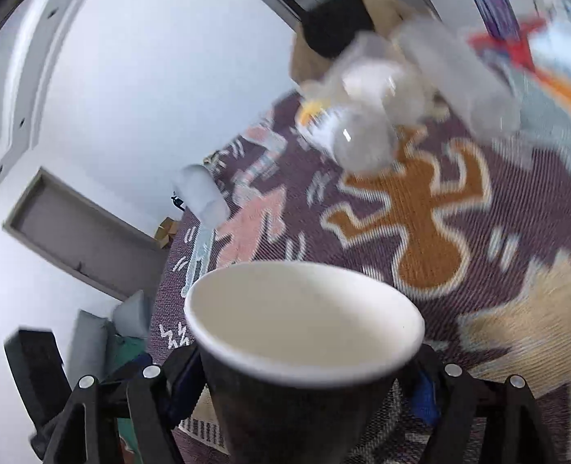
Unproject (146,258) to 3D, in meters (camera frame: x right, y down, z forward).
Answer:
(-1.574, 0.262, 2.507)

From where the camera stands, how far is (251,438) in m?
0.06

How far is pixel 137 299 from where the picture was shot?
4.705ft

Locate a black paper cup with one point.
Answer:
[293, 414]

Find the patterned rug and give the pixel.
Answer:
[423,227]

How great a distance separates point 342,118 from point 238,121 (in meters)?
1.75

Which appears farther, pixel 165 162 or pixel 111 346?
pixel 165 162

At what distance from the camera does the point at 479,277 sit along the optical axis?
0.12 meters

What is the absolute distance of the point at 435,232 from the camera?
0.16 metres

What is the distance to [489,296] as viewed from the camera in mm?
111

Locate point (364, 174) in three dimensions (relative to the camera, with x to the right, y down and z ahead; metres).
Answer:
(0.079, -0.059, 0.240)

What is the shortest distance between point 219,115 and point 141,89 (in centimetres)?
69.4

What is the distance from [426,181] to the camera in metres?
0.19

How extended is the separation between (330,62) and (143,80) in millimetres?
1457

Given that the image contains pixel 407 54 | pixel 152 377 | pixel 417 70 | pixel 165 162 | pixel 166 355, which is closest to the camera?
pixel 152 377

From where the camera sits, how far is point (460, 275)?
132 millimetres

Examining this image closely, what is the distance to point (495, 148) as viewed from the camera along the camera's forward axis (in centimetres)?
14.9

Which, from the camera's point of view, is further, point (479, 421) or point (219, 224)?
point (219, 224)

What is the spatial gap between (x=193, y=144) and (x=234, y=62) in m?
0.77
